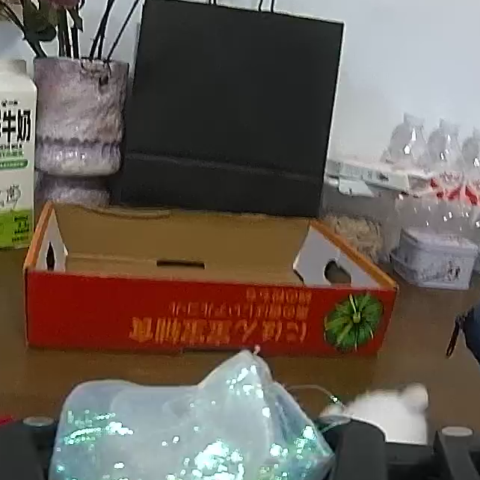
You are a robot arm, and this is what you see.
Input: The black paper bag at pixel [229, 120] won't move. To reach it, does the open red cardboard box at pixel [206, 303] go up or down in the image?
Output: up
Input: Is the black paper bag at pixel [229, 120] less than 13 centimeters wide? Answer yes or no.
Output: No.
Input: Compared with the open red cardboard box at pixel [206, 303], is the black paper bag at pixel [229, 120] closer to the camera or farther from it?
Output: farther
